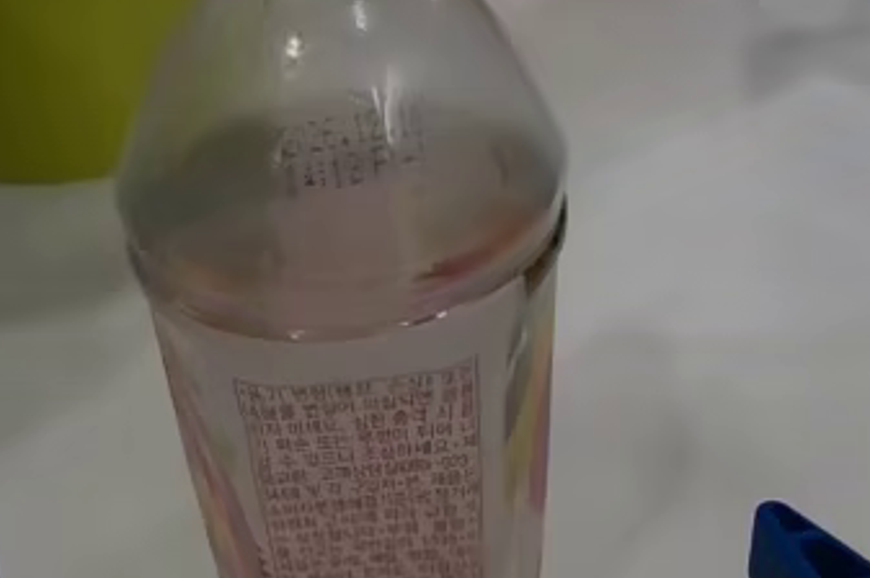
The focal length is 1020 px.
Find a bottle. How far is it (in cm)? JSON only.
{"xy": [347, 225], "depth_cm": 12.8}
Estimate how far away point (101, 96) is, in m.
0.42
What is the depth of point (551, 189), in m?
0.14
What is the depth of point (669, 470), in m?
0.29
